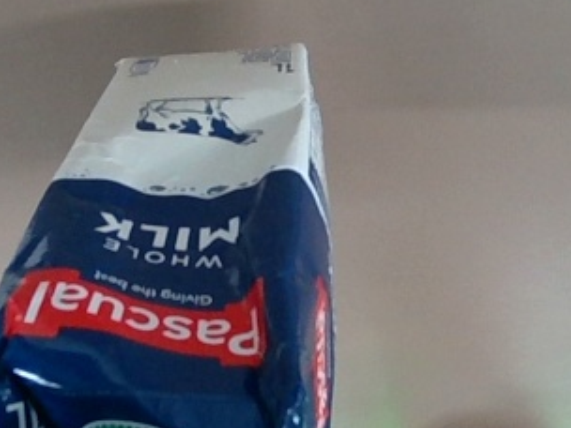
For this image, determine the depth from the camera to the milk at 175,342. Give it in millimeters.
139 mm.
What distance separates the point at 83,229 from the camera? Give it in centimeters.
17.0 cm.
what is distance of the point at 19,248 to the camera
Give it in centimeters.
16.3 cm.
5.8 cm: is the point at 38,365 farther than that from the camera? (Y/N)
Y.
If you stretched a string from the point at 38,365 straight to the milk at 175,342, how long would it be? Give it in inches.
1.0 in.
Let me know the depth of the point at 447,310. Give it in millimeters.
517 mm.
